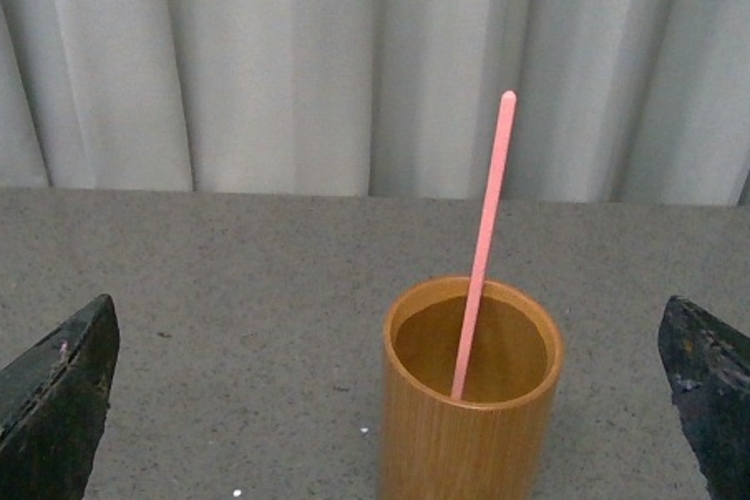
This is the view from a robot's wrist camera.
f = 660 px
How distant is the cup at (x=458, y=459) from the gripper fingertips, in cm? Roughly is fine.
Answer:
Around 22 cm, I'd say.
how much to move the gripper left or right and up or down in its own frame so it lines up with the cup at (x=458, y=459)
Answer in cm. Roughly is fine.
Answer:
The gripper should go 5 cm right and 19 cm down.
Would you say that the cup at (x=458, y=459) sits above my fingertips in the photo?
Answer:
No.
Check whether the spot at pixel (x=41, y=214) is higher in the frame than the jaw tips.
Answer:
Yes.
